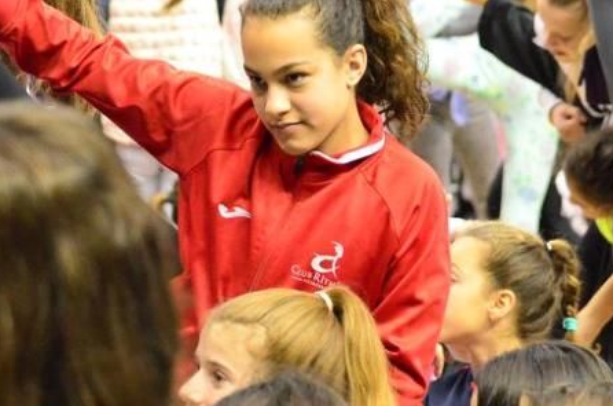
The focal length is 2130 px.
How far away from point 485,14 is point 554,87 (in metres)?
0.31

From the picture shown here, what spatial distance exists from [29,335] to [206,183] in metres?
1.59

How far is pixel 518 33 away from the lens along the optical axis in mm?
5201

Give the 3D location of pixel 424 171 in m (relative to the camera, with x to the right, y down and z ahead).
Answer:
(0.18, -0.05, 3.31)

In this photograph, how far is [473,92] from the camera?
6394 millimetres

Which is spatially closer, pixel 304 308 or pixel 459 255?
pixel 304 308

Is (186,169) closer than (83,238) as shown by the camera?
No

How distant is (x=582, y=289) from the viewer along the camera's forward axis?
519cm

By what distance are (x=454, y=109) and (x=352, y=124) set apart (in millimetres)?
3551

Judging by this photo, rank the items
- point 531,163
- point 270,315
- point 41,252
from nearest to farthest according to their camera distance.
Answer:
point 41,252, point 270,315, point 531,163

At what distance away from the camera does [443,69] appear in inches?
248

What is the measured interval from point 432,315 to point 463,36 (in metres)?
3.27

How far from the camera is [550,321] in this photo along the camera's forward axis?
413 centimetres

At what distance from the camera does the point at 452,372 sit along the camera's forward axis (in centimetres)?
423

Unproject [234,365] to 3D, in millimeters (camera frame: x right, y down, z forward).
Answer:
(-100, 225, 2954)

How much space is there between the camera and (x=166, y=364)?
177 centimetres

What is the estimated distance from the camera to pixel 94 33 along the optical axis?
10.7 feet

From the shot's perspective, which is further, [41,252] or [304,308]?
[304,308]

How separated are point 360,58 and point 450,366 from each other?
1.25 meters

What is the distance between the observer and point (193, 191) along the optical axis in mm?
3290

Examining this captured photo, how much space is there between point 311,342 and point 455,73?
3.45 meters

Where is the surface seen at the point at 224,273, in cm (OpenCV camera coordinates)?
(-13, 11, 328)

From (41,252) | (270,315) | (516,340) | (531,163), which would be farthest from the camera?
(531,163)
